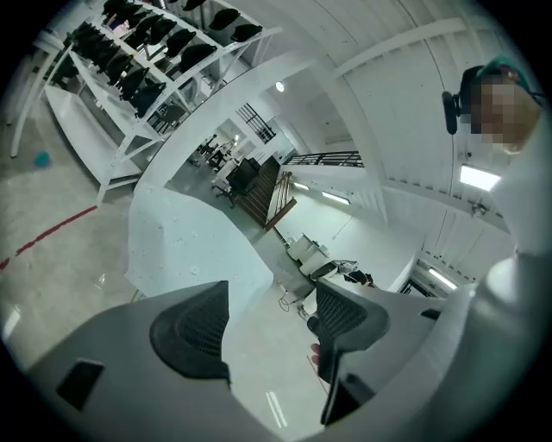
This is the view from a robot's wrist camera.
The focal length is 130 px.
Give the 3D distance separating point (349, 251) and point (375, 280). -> 3.2 ft
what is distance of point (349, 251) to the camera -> 9.8 ft
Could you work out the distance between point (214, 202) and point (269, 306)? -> 6.1 ft
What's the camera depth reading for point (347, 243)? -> 10.4 ft
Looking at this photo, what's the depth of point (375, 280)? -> 7.1 ft
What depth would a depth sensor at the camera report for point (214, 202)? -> 7.2 ft
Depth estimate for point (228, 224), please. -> 2.3 ft
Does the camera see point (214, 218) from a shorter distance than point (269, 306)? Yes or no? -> yes
